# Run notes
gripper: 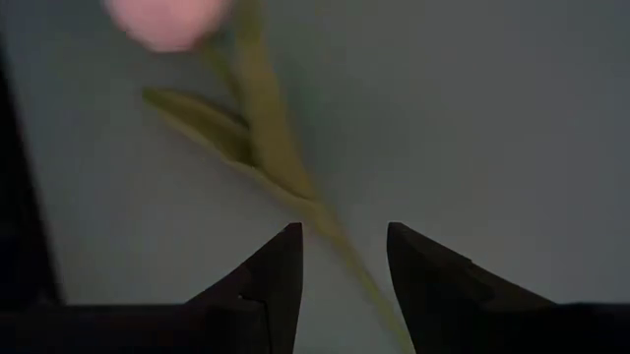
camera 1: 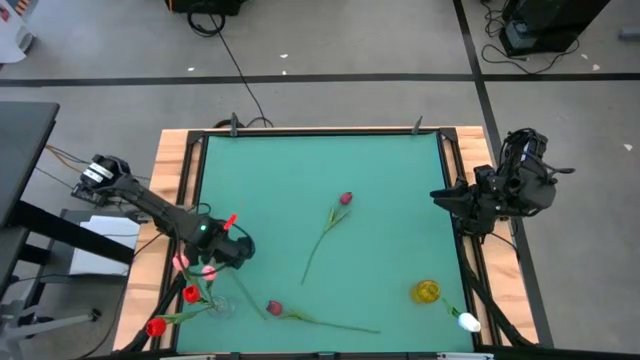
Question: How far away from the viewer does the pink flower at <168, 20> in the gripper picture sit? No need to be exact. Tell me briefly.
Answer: Around 0.12 m.

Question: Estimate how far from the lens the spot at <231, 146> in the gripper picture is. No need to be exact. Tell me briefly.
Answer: Maybe 0.15 m.

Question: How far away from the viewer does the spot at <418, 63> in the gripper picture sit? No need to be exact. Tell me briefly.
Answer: I'd say 0.13 m.

